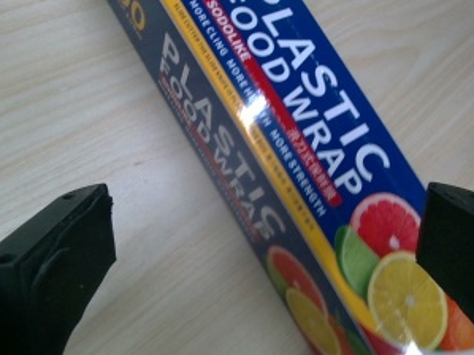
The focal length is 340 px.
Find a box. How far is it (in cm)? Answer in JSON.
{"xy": [321, 187], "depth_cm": 11.1}
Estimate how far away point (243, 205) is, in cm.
13.8
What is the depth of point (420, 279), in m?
0.112
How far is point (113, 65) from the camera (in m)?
0.160
